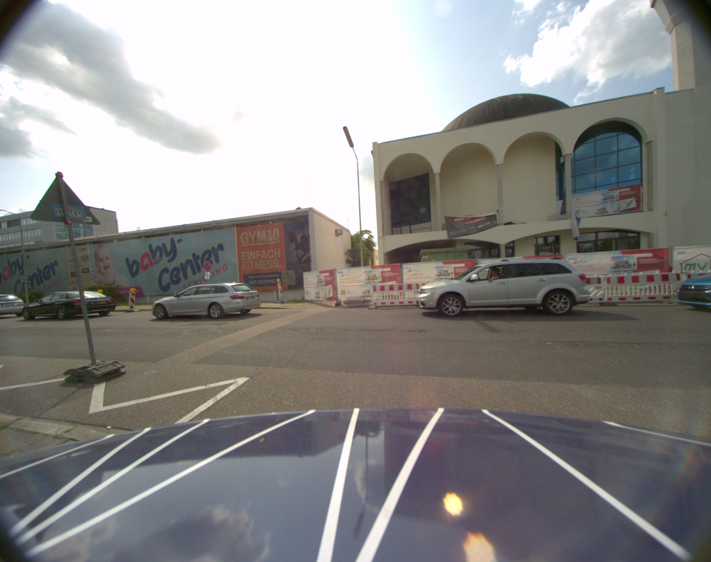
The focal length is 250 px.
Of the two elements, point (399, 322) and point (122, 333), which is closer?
point (399, 322)

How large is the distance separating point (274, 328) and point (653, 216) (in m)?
23.2

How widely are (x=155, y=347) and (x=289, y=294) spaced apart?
15831 mm

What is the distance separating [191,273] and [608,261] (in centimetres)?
3010

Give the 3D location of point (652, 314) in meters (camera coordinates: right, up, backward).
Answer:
(8.89, -0.92, -7.51)

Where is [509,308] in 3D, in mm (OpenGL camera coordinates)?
(4424, -704, -7230)

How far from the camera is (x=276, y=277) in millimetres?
22241

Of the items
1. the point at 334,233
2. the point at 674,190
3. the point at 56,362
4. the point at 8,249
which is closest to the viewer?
the point at 56,362

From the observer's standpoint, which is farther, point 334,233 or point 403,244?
point 334,233

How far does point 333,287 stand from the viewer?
1347 centimetres

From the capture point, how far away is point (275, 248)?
72.9ft

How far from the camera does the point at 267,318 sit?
35.1 ft

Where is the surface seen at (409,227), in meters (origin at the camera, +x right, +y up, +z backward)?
(5.34, 5.65, -25.12)

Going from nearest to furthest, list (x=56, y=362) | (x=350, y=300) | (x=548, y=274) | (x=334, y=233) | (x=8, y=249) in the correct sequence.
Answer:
1. (x=56, y=362)
2. (x=548, y=274)
3. (x=350, y=300)
4. (x=334, y=233)
5. (x=8, y=249)

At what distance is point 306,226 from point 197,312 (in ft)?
42.1

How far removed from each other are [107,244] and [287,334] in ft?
106

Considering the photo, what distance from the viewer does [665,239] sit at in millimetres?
15530

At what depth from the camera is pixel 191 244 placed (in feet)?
79.8

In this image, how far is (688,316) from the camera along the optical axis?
23.1 feet

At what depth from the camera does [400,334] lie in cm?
648

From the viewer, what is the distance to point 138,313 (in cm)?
1560

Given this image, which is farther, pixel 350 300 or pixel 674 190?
pixel 674 190

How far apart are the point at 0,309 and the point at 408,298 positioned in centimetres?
2385
